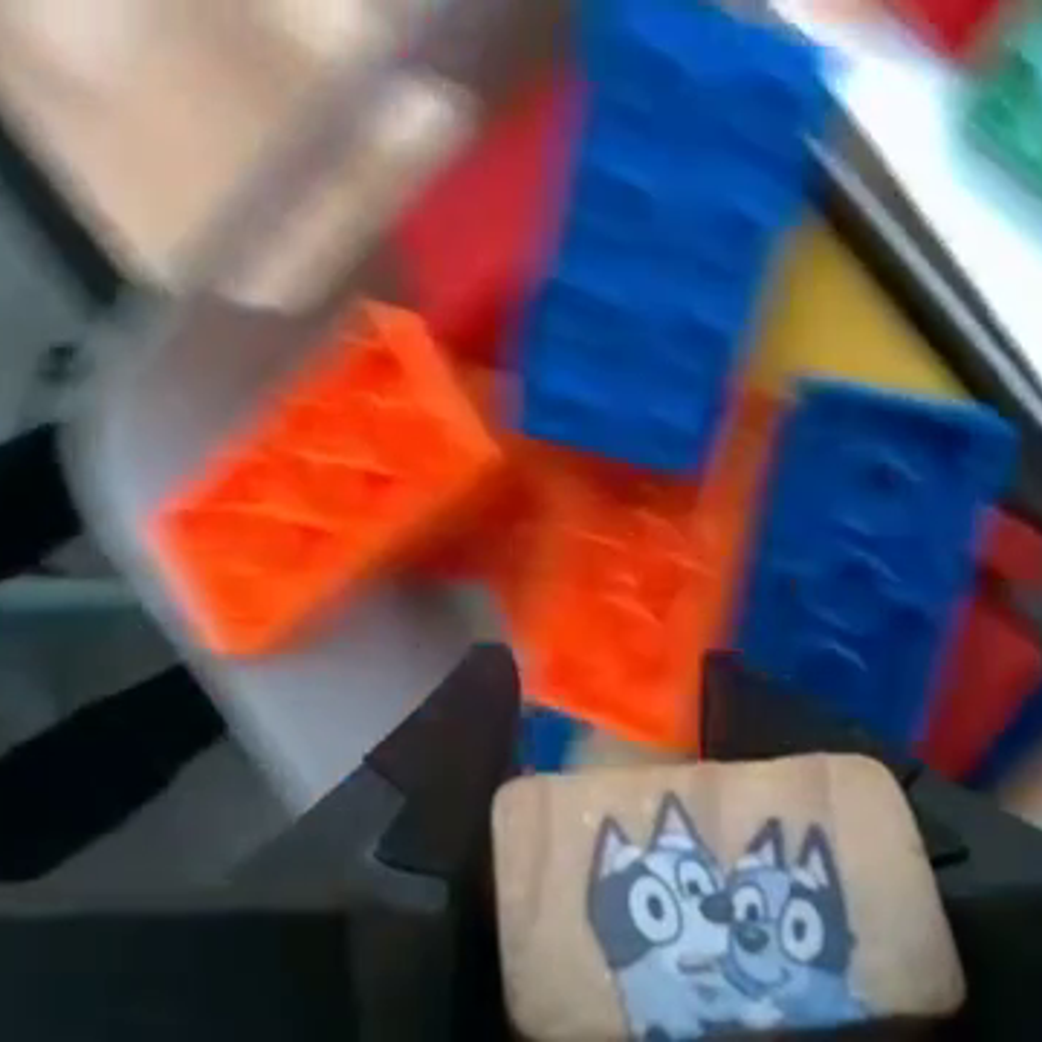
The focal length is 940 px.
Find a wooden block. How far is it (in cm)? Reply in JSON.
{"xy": [730, 881], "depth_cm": 5.3}
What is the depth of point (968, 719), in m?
0.165
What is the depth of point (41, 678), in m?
1.494
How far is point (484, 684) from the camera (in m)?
0.095
